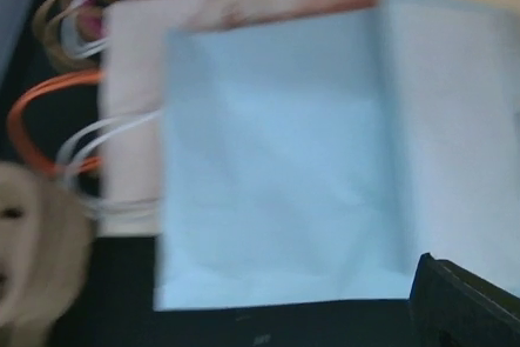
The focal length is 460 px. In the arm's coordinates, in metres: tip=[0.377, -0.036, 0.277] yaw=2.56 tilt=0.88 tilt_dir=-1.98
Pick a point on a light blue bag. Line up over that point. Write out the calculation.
Light blue bag: pixel (289, 207)
Going straight down, the gripper lands at: (281, 311)
Gap right in the image ≈ 0.012 m
Gap up in the image ≈ 0.068 m
Image right, in the arm's axes = (cos(yaw), sin(yaw)) = (cos(2.56), sin(2.56)) = (-0.836, 0.549)
Image up, in the arm's axes = (-sin(yaw), cos(yaw)) = (-0.549, -0.836)
Move = gap right × image right + gap up × image up = 0.012 × (-0.836, 0.549) + 0.068 × (-0.549, -0.836) = (-0.047, -0.050) m
Target = tip + move = (0.377, -0.036) + (-0.047, -0.050) = (0.330, -0.086) m
Length of the move = √((-0.047)² + (-0.050)²) = 0.069 m
Lined up already (within 0.02 m)? 0.069 ≥ 0.02, so no
